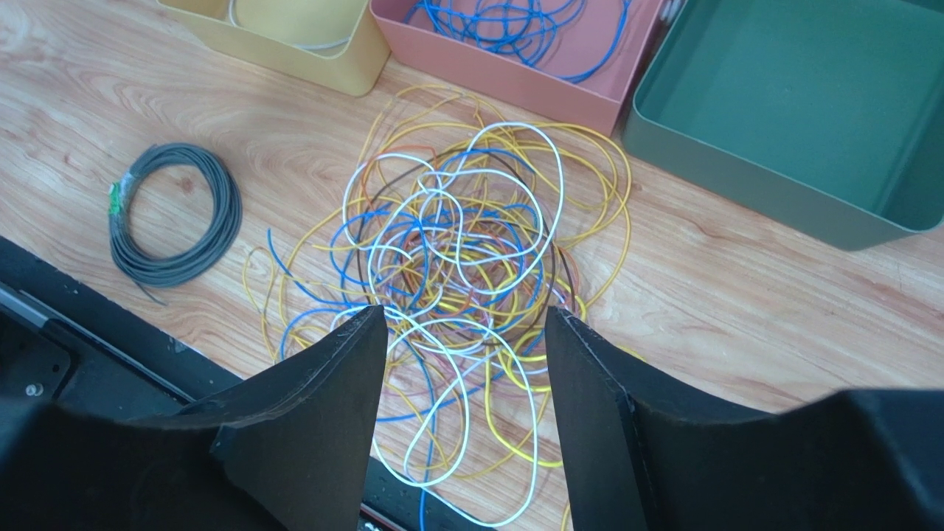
[request] If you were aiming the camera, would you swing it right or left to put the yellow tray near (280, 23) dead centre?
[reply] left
[request] If you had to point to where the yellow tray near (280, 23) is, would you point right or left of centre?
[reply] left
